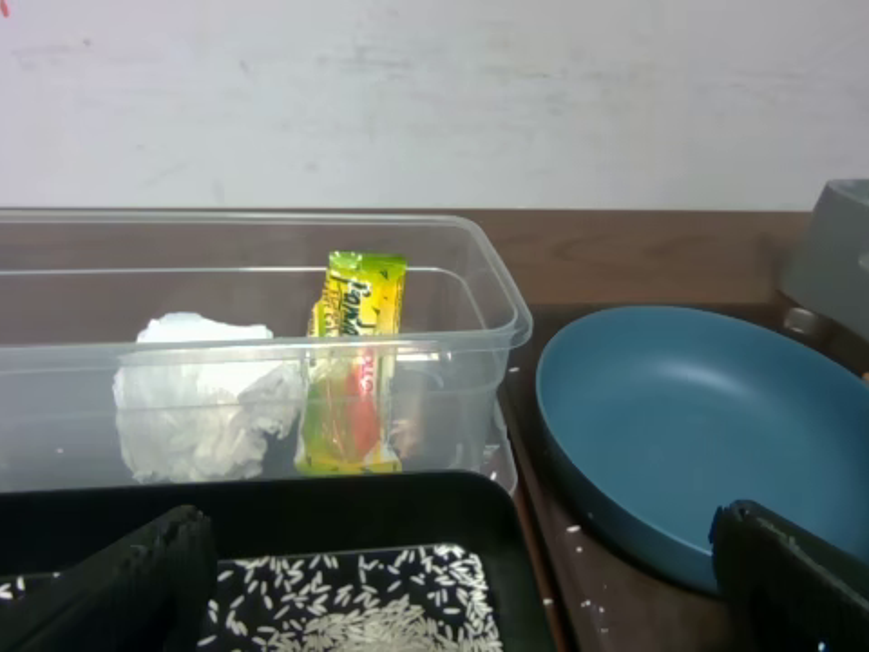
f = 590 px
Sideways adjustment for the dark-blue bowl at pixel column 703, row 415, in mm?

My estimate is 151 mm to the right.

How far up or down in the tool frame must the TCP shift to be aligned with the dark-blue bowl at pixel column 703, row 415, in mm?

You'd move 139 mm down.

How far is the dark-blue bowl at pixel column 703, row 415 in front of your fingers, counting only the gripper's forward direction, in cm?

Around 23.4 cm to go.

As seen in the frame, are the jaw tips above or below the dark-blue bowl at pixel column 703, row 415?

In the frame, the jaw tips are below the dark-blue bowl at pixel column 703, row 415.

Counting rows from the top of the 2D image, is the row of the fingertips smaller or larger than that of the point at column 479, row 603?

The row number is smaller for the fingertips.

